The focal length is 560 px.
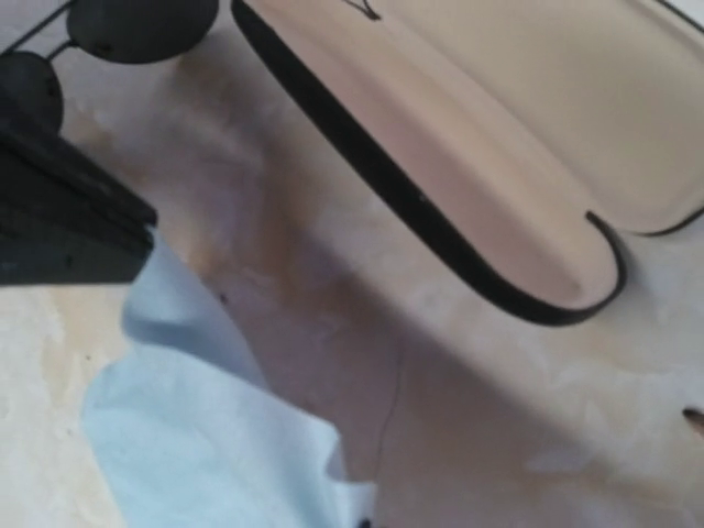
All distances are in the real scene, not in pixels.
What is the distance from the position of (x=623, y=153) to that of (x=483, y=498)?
11.0cm

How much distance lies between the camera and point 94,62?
0.251 metres

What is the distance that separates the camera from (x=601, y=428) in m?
0.150

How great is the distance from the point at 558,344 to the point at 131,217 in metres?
0.123

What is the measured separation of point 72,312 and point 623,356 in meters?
0.195

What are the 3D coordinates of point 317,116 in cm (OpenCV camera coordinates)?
(-0.8, -4.1, 15.2)

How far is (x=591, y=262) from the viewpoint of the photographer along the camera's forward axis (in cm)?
16.5

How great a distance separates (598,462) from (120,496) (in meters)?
0.153

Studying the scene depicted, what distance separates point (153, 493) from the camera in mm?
159

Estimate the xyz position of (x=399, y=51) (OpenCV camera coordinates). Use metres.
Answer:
(0.021, -0.082, 0.209)

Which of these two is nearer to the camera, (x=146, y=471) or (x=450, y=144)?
(x=146, y=471)

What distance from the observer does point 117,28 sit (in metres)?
0.205

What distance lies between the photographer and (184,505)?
15.2 cm

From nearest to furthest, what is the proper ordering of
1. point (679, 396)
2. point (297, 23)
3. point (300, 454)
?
point (300, 454) < point (679, 396) < point (297, 23)

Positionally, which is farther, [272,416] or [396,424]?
[396,424]

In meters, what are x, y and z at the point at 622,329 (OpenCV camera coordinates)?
(0.082, 0.019, 0.157)

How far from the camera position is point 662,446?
144mm

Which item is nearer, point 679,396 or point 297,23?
point 679,396

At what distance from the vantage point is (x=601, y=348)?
157 mm

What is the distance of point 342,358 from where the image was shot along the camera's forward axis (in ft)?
0.573

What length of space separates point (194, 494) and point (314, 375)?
0.169 feet

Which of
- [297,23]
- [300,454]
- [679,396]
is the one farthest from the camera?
[297,23]

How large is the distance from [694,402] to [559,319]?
6.2cm
